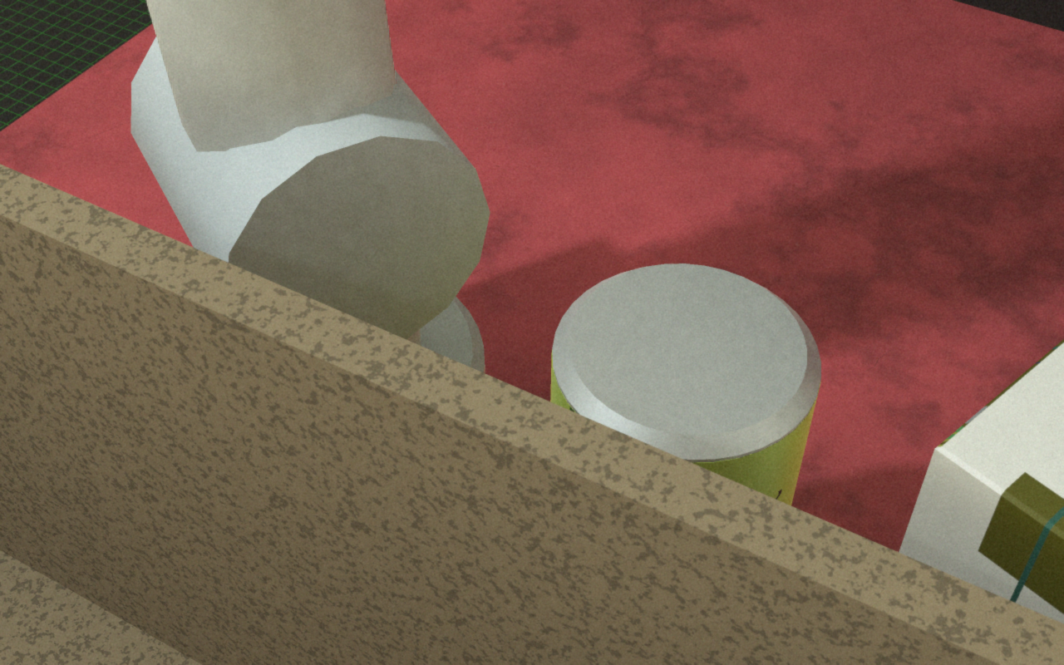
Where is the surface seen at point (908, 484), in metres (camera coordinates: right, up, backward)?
(0.127, -0.051, -0.452)

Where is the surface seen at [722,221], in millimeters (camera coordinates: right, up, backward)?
(78, 45, -546)

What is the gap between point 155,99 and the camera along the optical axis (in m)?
0.380

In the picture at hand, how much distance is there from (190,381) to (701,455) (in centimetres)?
11.5

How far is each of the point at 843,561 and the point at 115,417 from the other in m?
0.180

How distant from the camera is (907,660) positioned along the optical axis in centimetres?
22.4

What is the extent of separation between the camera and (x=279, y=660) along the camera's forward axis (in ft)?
1.199

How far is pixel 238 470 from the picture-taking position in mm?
306

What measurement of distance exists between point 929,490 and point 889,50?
427 mm

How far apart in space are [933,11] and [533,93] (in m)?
0.208

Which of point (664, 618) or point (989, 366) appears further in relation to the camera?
point (989, 366)

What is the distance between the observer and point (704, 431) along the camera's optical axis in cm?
30.8

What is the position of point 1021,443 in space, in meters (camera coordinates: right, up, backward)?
(0.089, -0.020, -0.243)

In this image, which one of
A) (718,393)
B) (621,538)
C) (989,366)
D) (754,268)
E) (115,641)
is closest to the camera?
(621,538)

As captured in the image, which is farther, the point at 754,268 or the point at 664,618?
the point at 754,268

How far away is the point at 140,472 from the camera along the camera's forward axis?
1.095 ft

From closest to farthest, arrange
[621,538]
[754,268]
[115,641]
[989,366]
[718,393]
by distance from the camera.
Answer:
[621,538], [718,393], [115,641], [989,366], [754,268]

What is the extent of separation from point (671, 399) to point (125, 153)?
344mm

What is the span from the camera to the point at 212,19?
31.9 cm

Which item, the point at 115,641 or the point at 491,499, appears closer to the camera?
the point at 491,499

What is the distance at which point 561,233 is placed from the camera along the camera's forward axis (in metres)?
0.540

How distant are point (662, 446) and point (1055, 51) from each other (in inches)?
16.60

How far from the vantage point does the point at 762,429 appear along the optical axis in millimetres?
311
